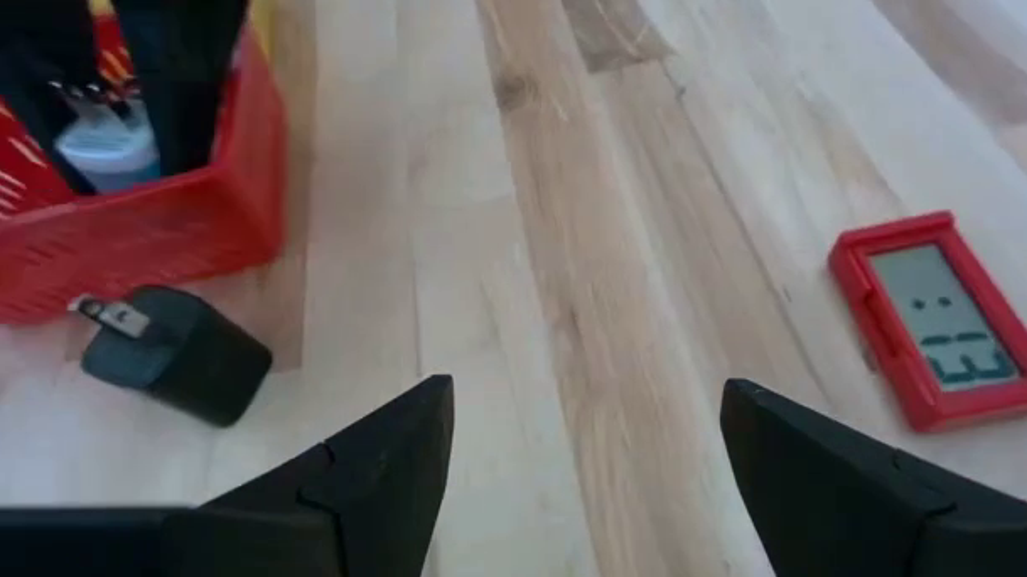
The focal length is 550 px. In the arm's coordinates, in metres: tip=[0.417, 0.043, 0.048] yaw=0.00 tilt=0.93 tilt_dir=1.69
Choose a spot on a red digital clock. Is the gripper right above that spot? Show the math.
Red digital clock: at (967, 368)
Going straight down, the gripper lands at: (609, 479)
Gap right in the image ≈ 0.099 m
Gap up in the image ≈ 0.023 m
Image right, in the arm's axes = (cos(yaw), sin(yaw)) = (cos(0.00), sin(0.00)) = (1.000, 0.000)
Image up, in the arm's axes = (-sin(yaw), cos(yaw)) = (0.000, 1.000)
Move = gap right * image right + gap up * image up = 0.099 * (1.000, 0.000) + 0.023 * (0.000, 1.000) = (0.099, 0.023) m
New position = tip + move = (0.417, 0.043) + (0.099, 0.023) = (0.516, 0.066) m
Length of the move = sqrt(0.099^2 + 0.023^2) = 0.102 m
Lined up (within 0.02 m)? 0.102 >= 0.02, so no
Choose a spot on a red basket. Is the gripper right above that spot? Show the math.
Red basket: at (188, 228)
Going straight down, the gripper lands at: (609, 479)
Gap right in the image ≈ -0.139 m
Gap up in the image ≈ 0.081 m
Image right, in the arm's axes = (cos(yaw), sin(yaw)) = (cos(0.00), sin(0.00)) = (1.000, 0.000)
Image up, in the arm's axes = (-sin(yaw), cos(yaw)) = (0.000, 1.000)
Move = gap right * image right + gap up * image up = -0.139 * (1.000, 0.000) + 0.081 * (0.000, 1.000) = (-0.139, 0.081) m
New position = tip + move = (0.417, 0.043) + (-0.139, 0.081) = (0.278, 0.124) m
Length of the move = sqrt((-0.139)^2 + 0.081^2) = 0.161 m
Lined up (within 0.02 m)? 0.161 >= 0.02, so no
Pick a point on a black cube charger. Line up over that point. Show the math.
Black cube charger: at (169, 351)
Going straight down, the gripper lands at: (609, 479)
Gap right in the image ≈ -0.124 m
Gap up in the image ≈ 0.030 m
Image right, in the arm's axes = (cos(yaw), sin(yaw)) = (cos(0.00), sin(0.00)) = (1.000, 0.000)
Image up, in the arm's axes = (-sin(yaw), cos(yaw)) = (0.000, 1.000)
Move = gap right * image right + gap up * image up = -0.124 * (1.000, 0.000) + 0.030 * (0.000, 1.000) = (-0.124, 0.030) m
New position = tip + move = (0.417, 0.043) + (-0.124, 0.030) = (0.293, 0.073) m
Length of the move = sqrt((-0.124)^2 + 0.030^2) = 0.128 m
Already lined up (within 0.02 m)? 0.128 >= 0.02, so no
